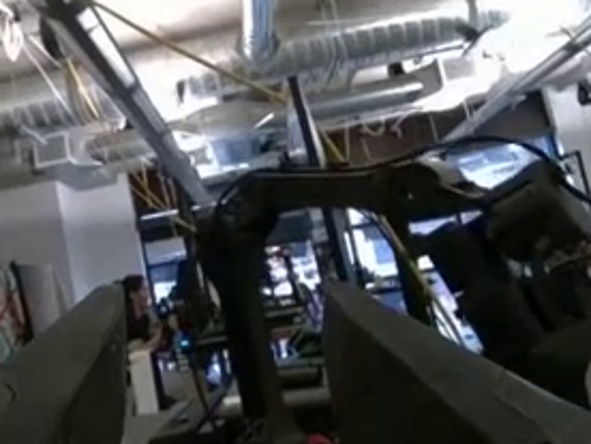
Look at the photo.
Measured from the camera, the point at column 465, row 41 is 190.6 in away.
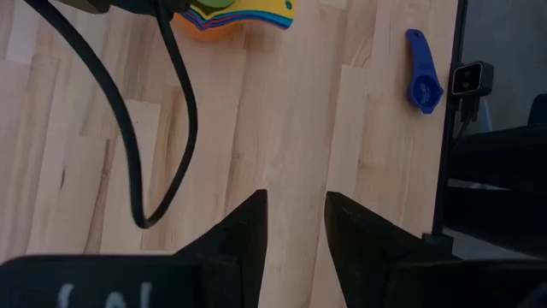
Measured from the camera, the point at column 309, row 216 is 15.3 in away.
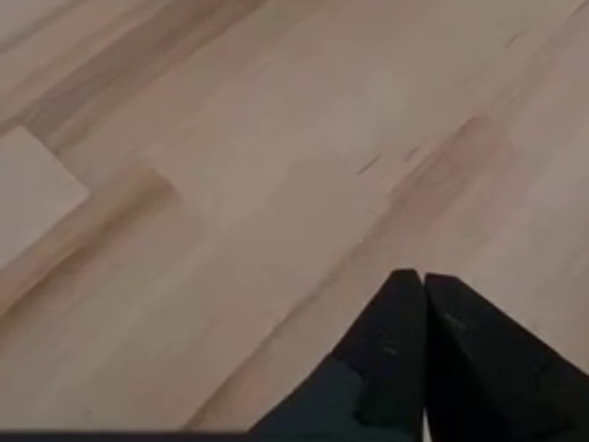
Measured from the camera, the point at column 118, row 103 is 11.8 in away.
